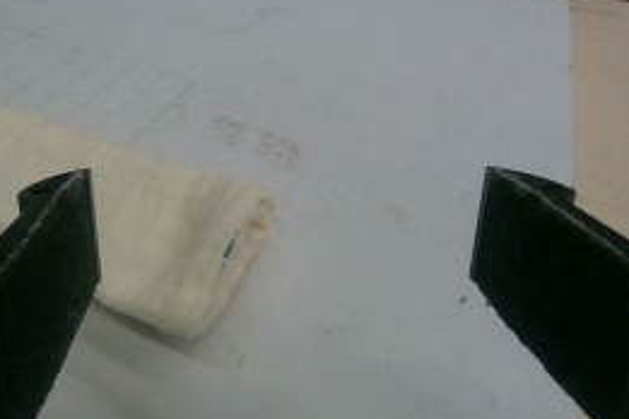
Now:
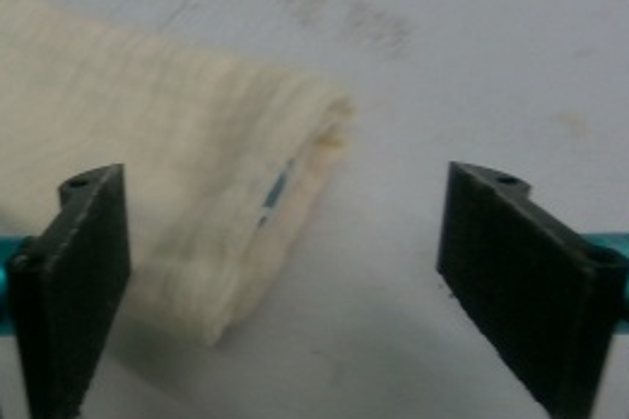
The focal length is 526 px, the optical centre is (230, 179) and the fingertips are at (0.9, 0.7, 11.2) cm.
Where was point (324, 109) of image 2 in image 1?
[256, 202]
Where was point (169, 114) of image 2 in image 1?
[155, 205]
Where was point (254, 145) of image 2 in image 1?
[214, 223]
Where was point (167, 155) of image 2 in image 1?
[155, 231]
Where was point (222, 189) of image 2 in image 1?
[196, 249]
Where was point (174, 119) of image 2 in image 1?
[159, 208]
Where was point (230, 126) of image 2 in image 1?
[196, 213]
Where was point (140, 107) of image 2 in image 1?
[136, 200]
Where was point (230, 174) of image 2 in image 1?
[200, 241]
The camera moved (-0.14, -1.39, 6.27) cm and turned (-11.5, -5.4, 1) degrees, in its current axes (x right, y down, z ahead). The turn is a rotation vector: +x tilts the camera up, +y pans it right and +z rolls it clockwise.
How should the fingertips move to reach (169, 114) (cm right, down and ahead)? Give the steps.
Same point in image 1: (155, 205)
Lens distortion: too large to triangulate
Depth by eye ≈ 12.9 cm
Right of the camera = (x - centre x) · depth / focal length = (169 - 230) · 12.9 / 526 = -1.5 cm
Down from the camera = (y - centre y) · depth / focal length = (114 - 179) · 12.9 / 526 = -1.6 cm
From the fingertips = (right, down, depth) - fingertips = (-1.5, -1.6, 12.9) - (0.9, 0.7, 11.2) = (-2.4, -2.3, 1.7) cm
If I closed now, would that point be between the fingertips? no
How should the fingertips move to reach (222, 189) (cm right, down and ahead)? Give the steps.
Same point in image 1: (196, 249)
Lens distortion: small
Without the rotation = (196, 249) rotated by (11.5, 5.4, -1) degrees = (246, 143)
Disparity in y = 143 - 189 = -46 px
Pixels from centre = 143 - 179 = -36 px
Depth = (focal length · move down - pixels from centre · move ahead) / disparity = (526 · (-1.39) - (-36) · 6.27) / (-46) = (-731.14 - (-225.72)) / (-46) = -505.42 / (-46) = 11.0 cm
Right of the camera = (x - centre x) · depth / focal length = (222 - 230) · 11.0 / 526 = -0.2 cm
Down from the camera = (y - centre y) · depth / focal length = (189 - 179) · 11.0 / 526 = 0.2 cm
From the fingertips = (right, down, depth) - fingertips = (-0.2, 0.2, 11.0) - (0.9, 0.7, 11.2) = (-1.1, -0.5, -0.2) cm
If I closed now, would that point be between the fingertips? yes
